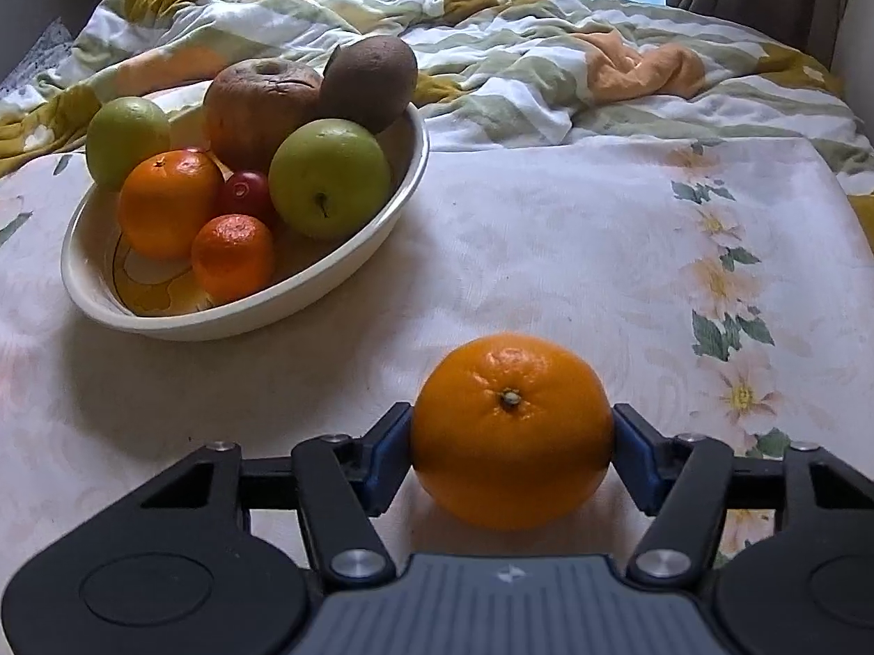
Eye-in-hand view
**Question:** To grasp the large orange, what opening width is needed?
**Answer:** around 4.8 cm

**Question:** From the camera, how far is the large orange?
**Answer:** around 11.1 cm

